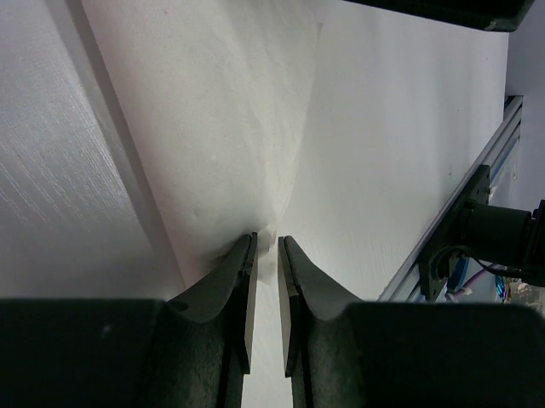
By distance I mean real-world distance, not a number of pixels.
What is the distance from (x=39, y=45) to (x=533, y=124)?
0.691m

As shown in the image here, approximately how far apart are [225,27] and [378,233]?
0.606 feet

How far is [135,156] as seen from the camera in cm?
11.4

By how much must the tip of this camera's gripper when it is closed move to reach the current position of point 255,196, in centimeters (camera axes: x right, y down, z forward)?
(-0.5, -2.2, 0.3)

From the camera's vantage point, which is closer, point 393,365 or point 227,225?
point 393,365

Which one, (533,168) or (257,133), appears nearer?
(257,133)

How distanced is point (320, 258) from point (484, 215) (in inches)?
9.78

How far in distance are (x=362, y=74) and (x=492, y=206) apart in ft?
0.851

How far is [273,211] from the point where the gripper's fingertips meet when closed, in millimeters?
22

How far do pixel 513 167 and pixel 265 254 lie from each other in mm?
580

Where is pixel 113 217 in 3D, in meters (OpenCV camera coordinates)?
(-0.054, 0.004, 0.113)

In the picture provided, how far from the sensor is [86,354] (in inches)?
1.21

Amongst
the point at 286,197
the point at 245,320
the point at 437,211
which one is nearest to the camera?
the point at 245,320

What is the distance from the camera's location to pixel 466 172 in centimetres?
39.4

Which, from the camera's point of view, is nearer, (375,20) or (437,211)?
(375,20)

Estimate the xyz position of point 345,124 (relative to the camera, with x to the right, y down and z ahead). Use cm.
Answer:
(4.3, -4.8, 19.8)

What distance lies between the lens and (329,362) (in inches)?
1.90

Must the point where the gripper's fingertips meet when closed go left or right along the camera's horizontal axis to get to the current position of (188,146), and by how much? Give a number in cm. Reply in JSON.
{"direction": "left", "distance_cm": 2.8}

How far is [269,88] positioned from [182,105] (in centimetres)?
4.6

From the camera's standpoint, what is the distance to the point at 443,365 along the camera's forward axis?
0.100 ft

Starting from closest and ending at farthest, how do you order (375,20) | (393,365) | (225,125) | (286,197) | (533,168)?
(393,365) < (225,125) < (286,197) < (375,20) < (533,168)

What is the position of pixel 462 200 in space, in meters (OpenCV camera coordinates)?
(0.212, -0.006, 0.371)

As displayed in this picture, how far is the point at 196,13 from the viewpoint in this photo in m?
0.115

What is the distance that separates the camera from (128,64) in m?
0.103

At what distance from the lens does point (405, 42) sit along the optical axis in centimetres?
23.4

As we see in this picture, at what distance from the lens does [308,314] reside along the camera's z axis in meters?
0.064

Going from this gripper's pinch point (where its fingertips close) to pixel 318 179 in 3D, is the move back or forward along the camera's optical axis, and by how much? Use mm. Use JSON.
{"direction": "forward", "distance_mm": 40}
